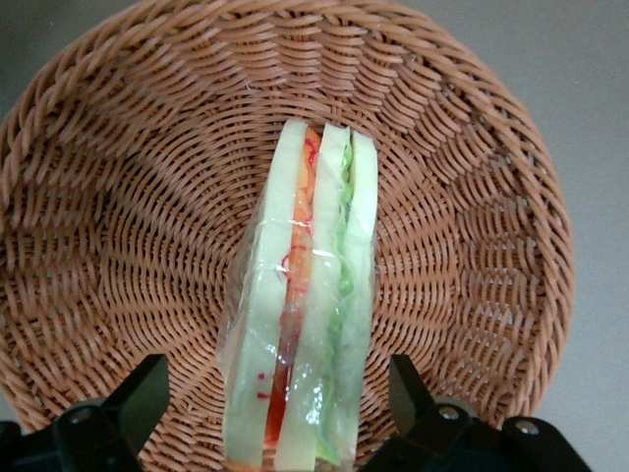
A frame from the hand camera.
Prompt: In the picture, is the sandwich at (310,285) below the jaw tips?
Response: No.

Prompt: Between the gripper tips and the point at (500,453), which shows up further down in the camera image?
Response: The point at (500,453).

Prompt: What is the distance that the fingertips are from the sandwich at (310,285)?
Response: About 0.044 m.

